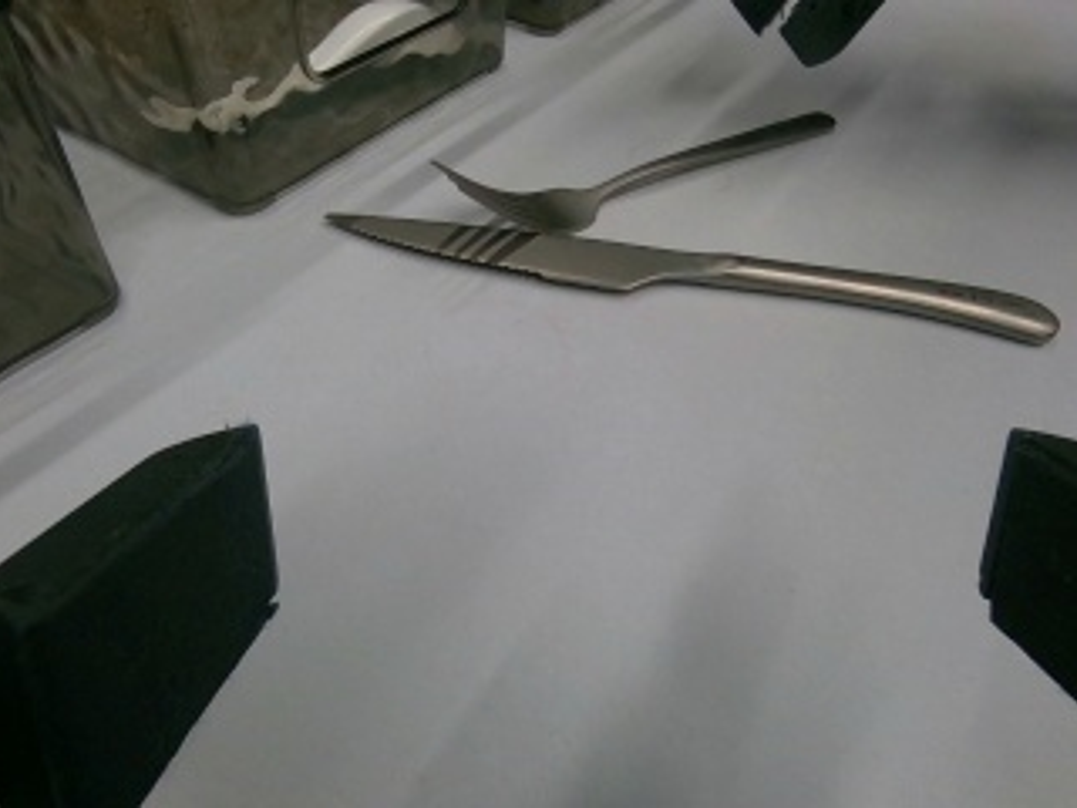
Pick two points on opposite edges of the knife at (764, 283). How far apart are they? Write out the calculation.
Real size ≈ 22.1 cm
Edges: (359, 234), (1058, 320)
Apparent size = √((1058 − 359)² + (320 − 234)²) = 704 px
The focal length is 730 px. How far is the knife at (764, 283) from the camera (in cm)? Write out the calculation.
Depth = focal length × real size ÷ apparent size = 730 × 22.1 ÷ 704 = 22.9 cm
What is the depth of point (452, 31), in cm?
27.4
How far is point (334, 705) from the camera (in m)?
0.14
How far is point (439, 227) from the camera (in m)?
0.23
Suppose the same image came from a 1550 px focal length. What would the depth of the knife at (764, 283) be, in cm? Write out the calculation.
Depth = focal length × real size ÷ apparent size = 1550 × 22.1 ÷ 704 = 48.7 cm
